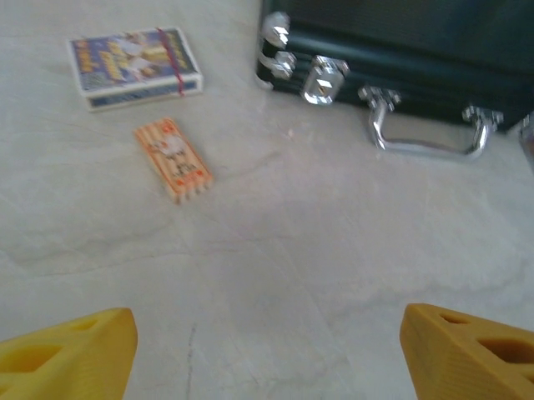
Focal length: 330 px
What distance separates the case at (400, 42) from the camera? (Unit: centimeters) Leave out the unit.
23.9
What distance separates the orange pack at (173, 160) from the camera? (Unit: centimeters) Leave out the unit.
21.9
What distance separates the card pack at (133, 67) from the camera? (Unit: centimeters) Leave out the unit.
24.5
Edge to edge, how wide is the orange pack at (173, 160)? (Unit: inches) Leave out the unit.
1.2
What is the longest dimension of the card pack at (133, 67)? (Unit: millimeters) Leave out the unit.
88
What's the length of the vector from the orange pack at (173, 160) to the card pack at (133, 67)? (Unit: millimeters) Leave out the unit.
86
